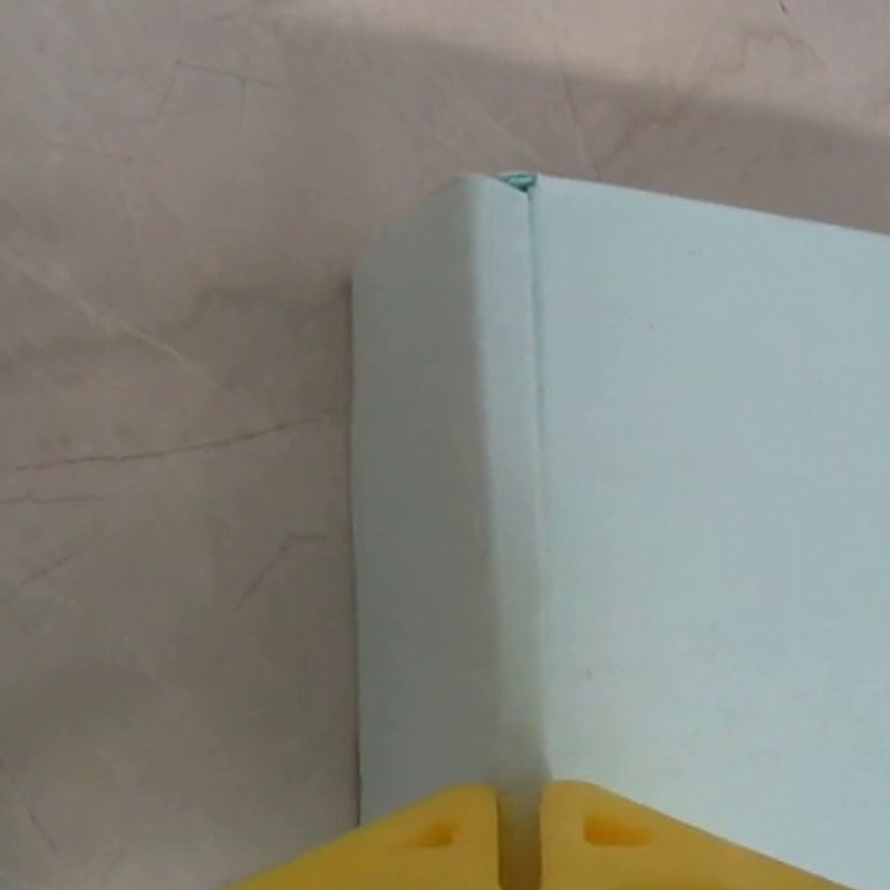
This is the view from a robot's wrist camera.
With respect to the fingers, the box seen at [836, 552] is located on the right.
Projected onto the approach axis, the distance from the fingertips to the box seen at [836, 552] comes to 3.4 centimetres.
